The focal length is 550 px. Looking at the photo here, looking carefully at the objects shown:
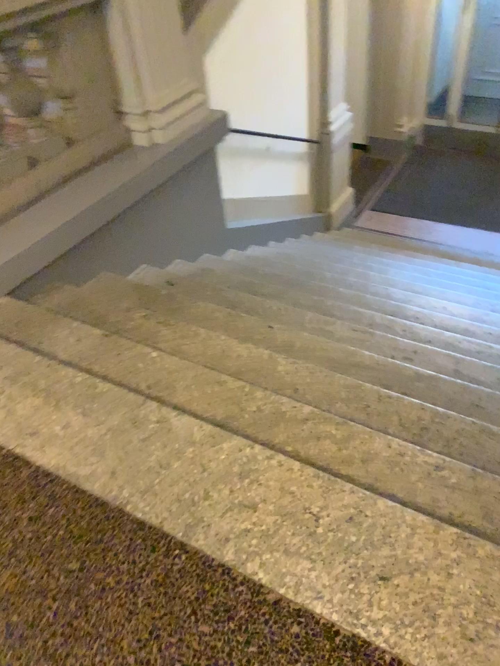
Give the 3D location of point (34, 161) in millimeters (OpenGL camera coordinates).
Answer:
(-1150, 882, -2951)

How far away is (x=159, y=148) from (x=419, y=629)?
3.00m

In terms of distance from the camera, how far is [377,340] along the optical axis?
2850 mm

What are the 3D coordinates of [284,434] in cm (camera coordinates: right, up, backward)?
(12, -37, -186)

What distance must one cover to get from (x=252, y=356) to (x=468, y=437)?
925 millimetres

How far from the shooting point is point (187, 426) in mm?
1730

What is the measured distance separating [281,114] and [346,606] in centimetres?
421

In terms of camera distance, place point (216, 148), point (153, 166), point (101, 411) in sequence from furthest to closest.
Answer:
point (216, 148) → point (153, 166) → point (101, 411)

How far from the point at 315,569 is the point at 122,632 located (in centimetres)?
47

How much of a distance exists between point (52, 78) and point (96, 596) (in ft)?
8.46

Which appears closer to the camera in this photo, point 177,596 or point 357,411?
point 177,596

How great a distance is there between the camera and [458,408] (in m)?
2.19

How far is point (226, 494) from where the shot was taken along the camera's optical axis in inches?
60.4

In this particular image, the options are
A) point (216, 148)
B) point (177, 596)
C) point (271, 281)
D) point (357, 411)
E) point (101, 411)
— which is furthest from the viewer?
point (216, 148)

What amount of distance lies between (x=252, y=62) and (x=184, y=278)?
1.85 metres

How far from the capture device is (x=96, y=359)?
2197 mm

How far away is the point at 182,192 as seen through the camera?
12.3 ft

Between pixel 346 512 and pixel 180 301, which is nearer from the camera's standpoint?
pixel 346 512

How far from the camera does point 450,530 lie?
1407 mm

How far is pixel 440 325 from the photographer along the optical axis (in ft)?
10.7

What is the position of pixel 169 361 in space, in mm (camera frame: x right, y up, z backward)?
(-325, -146, -2256)

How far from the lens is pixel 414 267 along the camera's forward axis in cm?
473

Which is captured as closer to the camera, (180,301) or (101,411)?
(101,411)
